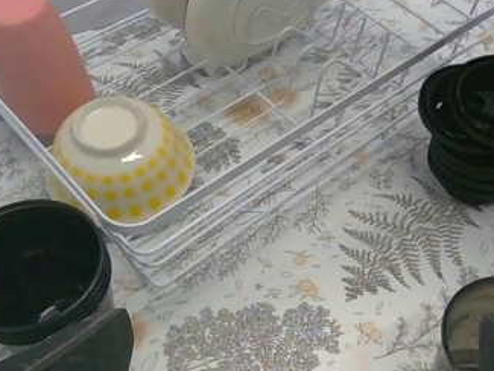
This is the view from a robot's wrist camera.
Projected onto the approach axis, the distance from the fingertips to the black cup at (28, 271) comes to 15 centimetres.
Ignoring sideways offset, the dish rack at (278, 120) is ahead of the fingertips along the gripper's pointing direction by 38 centimetres.
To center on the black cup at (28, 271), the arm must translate left.
